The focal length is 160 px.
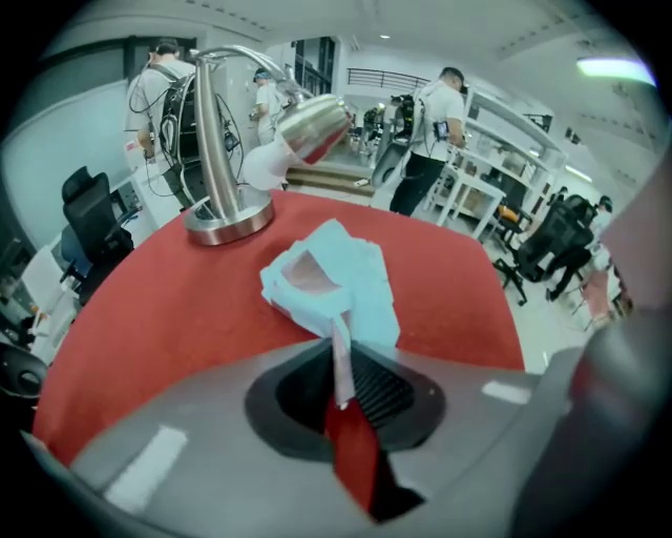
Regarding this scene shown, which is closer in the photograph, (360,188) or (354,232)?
(354,232)

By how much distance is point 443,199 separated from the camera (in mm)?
2208

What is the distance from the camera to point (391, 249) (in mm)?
207

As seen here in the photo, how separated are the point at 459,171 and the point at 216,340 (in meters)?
2.113

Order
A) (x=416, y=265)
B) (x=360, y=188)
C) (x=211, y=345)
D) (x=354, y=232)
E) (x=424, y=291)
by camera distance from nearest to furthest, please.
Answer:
(x=211, y=345)
(x=424, y=291)
(x=416, y=265)
(x=354, y=232)
(x=360, y=188)

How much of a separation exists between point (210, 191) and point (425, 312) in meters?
0.308

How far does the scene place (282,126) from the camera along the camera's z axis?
0.100 m

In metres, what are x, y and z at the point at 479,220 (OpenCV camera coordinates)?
(2.611, -0.781, 2.295)

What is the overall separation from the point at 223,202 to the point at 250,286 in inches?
5.25

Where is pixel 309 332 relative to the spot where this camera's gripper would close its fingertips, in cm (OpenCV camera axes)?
(-3.2, 0.6, 1.6)

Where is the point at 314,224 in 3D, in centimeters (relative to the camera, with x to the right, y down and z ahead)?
(-3.5, -5.8, 23.4)

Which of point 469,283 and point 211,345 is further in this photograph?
point 469,283

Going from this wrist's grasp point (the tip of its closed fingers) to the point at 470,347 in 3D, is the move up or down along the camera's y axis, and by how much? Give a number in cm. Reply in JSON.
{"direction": "down", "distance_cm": 3.0}

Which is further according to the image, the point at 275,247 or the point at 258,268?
the point at 275,247

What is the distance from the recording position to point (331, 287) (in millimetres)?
127

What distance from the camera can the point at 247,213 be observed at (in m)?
0.198

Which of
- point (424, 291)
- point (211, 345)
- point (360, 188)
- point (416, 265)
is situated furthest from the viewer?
point (360, 188)

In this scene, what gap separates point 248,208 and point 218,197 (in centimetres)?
4.5

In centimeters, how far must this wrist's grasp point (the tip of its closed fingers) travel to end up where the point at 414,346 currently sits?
6.2

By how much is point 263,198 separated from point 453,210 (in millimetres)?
3046

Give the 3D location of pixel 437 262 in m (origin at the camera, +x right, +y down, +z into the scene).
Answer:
(0.137, 0.000, 0.197)

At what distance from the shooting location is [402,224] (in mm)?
256

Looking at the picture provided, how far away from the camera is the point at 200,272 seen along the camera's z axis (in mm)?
155

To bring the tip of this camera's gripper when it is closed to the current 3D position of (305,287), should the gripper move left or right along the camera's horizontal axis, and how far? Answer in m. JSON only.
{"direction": "left", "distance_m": 0.035}

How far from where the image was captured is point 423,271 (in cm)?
18.3

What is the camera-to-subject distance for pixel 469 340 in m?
0.121

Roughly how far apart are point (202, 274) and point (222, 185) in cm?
12.2
